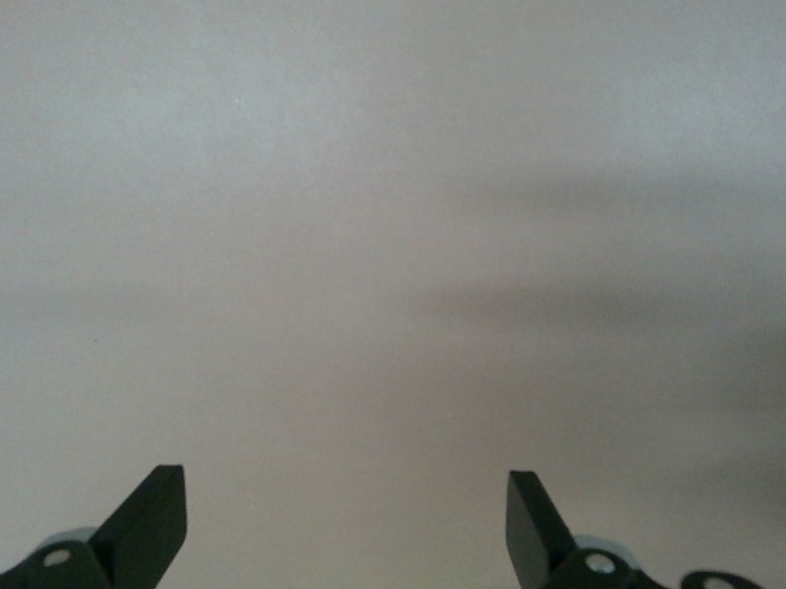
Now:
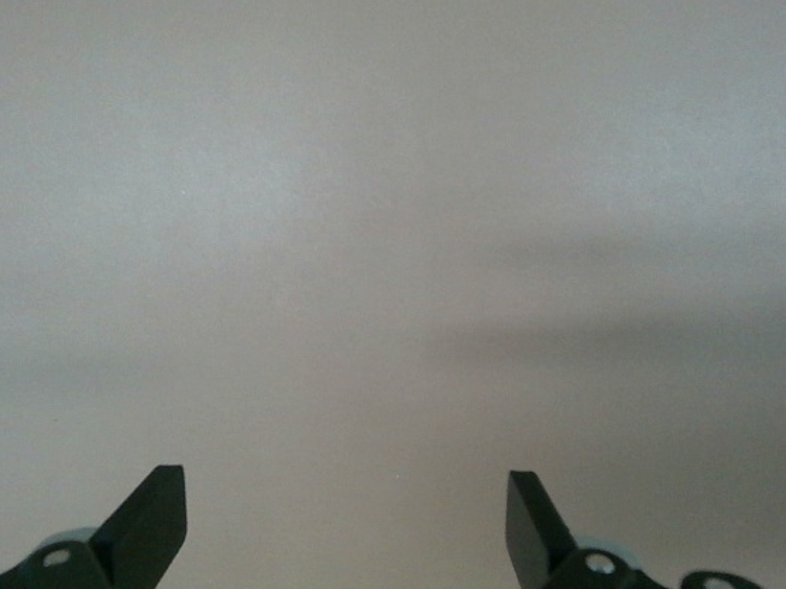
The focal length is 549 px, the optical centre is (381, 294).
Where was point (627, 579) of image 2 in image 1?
on the gripper
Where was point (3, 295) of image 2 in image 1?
[37, 207]
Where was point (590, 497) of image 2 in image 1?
[646, 450]
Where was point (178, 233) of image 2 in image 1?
[229, 148]
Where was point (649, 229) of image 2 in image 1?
[749, 172]
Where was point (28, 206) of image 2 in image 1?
[64, 109]
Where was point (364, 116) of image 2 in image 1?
[445, 24]
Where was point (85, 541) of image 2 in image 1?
on the gripper
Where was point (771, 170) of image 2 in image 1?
out of view
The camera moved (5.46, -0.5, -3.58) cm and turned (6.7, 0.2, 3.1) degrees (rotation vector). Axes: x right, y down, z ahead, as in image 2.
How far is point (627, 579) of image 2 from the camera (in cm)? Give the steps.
Same point in image 1: it moves with the camera, so can't triangulate
Depth by eye ≈ 10.0 cm
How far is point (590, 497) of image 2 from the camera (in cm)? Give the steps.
Same point in image 1: (646, 450)
Lens distortion: small
Without the rotation = (646, 450) rotated by (-6.7, -0.2, -3.1) degrees = (664, 506)
Disparity in x = 664 − 590 = 74 px
Pixels from centre = 664 − 381 = 283 px
Depth = (focal length × move right − pixels from centre × move ahead) ÷ disparity = (549 × 5.46 − 283 × (-3.58)) ÷ 74 = (2997.54 − (-1013.14)) ÷ 74 = 4010.68 ÷ 74 = 54.2 cm
